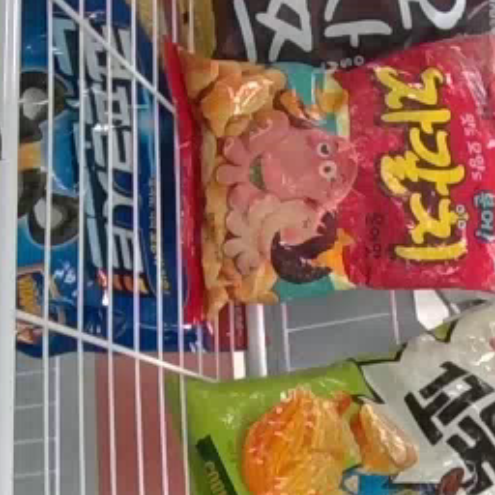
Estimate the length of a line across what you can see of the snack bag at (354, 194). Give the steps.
Actual size ~ 12.8 cm
Edge pixels: (349, 70), (359, 284)
Size in the image = sqrt((359 - 349)**2 + (284 - 70)**2) = 214 px
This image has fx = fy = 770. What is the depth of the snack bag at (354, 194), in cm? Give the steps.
Depth = focal length * actual size / size in the image = 770 * 12.8 / 214 = 46.1 cm
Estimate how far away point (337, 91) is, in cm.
44.8
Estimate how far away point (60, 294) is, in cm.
46.2
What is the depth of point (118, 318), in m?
0.477
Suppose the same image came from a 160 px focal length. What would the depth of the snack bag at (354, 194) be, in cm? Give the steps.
Depth = focal length * actual size / size in the image = 160 * 12.8 / 214 = 9.6 cm
